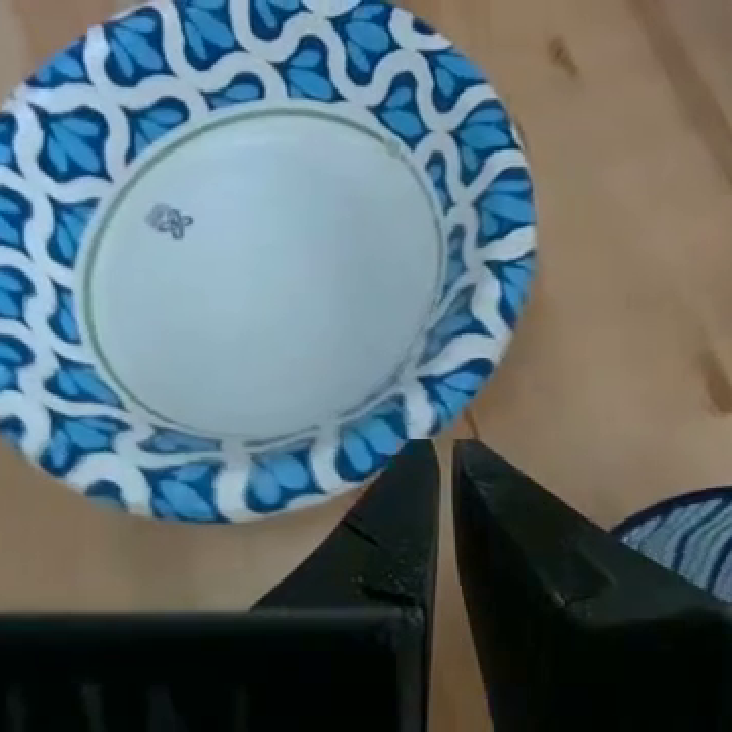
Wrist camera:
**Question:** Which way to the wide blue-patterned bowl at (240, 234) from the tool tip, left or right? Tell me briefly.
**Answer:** Going by the photo, left.

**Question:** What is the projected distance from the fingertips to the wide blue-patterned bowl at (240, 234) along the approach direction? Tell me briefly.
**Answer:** Looks like 5.9 inches.

